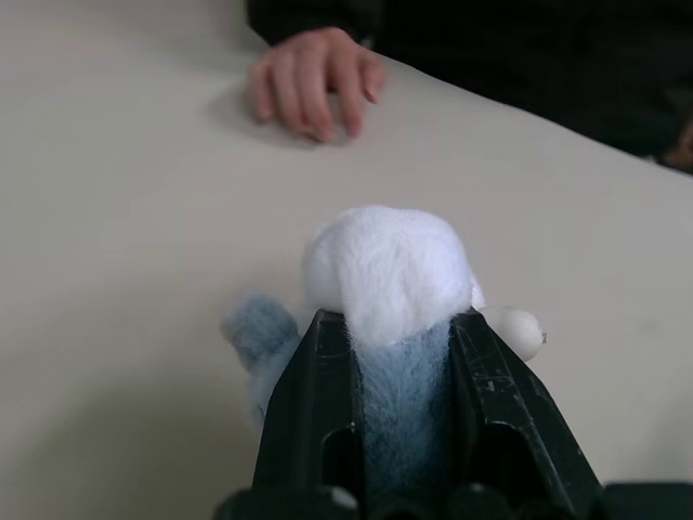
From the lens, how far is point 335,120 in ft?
1.07

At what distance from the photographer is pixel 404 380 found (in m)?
0.07

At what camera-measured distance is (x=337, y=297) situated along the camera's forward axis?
0.270 feet

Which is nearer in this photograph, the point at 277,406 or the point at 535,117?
the point at 277,406

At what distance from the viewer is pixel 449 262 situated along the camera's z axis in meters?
0.08

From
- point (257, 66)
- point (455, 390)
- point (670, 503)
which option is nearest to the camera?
point (670, 503)

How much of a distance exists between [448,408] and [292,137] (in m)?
0.27

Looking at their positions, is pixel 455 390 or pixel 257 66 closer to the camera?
pixel 455 390

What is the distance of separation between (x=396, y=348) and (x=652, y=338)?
0.701 ft

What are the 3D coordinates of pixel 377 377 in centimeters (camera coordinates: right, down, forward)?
(0.5, 1.9, 7.1)

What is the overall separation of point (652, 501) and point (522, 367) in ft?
0.08

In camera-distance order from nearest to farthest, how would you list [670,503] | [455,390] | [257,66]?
[670,503], [455,390], [257,66]

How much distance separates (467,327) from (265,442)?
39 millimetres

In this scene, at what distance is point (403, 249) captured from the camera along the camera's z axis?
81 millimetres

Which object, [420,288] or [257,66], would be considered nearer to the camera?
[420,288]

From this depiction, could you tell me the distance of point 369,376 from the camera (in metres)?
0.07

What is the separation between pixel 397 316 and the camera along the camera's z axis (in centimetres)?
7.4

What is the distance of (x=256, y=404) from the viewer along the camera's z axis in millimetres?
87

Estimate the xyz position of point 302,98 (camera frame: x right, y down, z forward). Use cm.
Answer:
(-2.9, -11.3, 29.4)

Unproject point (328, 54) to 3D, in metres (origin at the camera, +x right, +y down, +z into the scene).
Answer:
(-0.012, -0.150, 0.306)

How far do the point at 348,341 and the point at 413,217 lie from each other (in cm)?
3.1

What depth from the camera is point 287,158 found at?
0.959ft

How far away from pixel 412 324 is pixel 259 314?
39 millimetres
